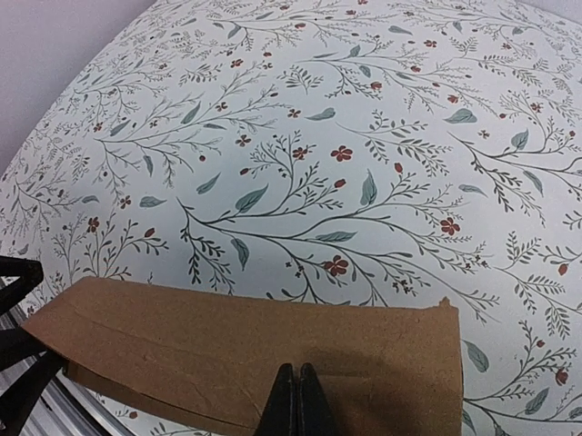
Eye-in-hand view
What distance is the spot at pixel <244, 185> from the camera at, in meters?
0.257 meters

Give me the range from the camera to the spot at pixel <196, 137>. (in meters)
0.296 meters

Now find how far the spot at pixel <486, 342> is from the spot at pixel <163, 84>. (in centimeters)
43.9 centimeters

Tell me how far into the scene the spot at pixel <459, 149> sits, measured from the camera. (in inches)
9.1 inches

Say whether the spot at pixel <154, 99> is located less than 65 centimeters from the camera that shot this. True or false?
true

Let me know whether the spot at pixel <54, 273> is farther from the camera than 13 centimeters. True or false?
true

